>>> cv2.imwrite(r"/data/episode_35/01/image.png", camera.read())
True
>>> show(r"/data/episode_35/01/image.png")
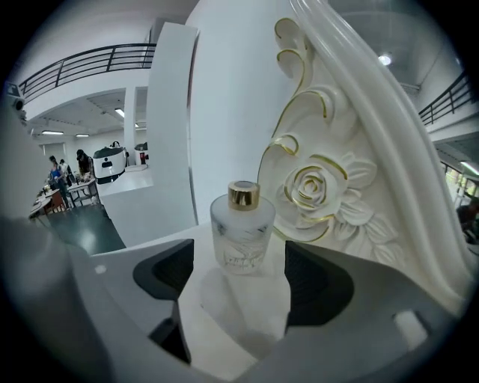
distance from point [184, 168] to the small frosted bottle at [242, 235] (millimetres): 801
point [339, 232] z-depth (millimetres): 96
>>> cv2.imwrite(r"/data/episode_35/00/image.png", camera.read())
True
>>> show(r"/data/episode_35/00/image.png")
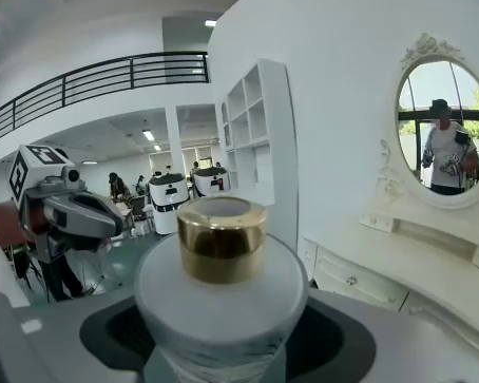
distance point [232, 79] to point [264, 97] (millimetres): 1477
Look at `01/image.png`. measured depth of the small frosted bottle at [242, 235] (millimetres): 98
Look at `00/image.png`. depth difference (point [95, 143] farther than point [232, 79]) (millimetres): 1792
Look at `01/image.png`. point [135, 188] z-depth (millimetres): 588
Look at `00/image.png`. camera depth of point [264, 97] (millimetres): 1262
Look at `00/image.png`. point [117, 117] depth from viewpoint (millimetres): 2775
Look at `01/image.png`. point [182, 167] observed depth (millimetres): 755
